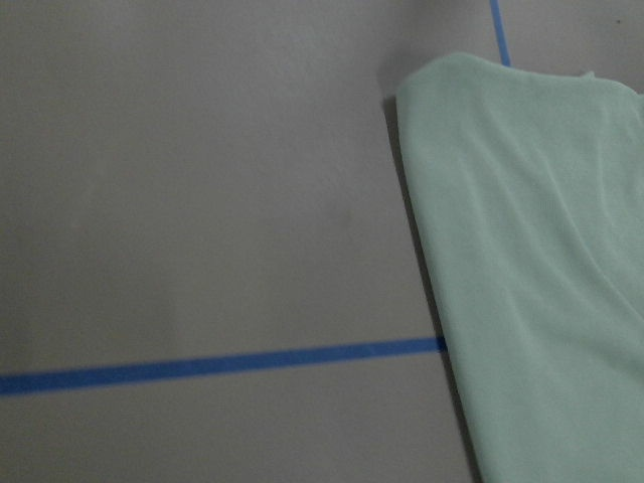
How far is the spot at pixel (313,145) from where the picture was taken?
12.3 inches
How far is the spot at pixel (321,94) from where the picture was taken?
12.8 inches
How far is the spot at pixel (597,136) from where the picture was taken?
17.0 inches
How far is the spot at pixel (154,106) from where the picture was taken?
10.9 inches
